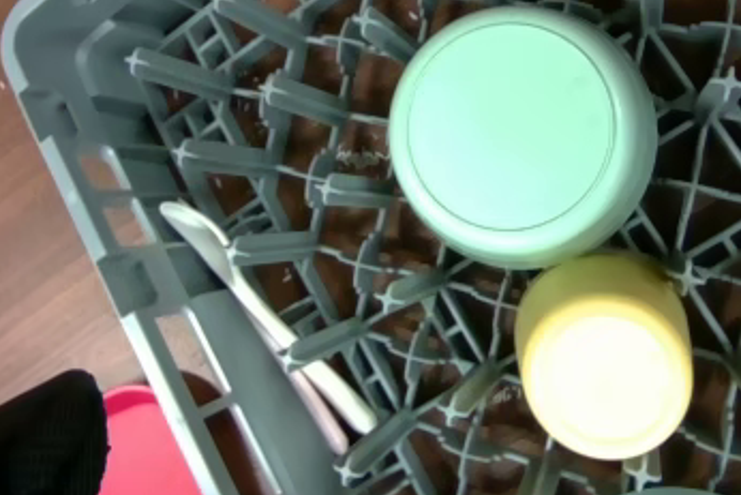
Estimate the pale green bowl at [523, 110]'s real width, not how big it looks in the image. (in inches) 4.2 inches
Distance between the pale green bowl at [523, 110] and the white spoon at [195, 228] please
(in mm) 187 millimeters
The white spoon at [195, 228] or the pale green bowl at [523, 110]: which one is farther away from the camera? The white spoon
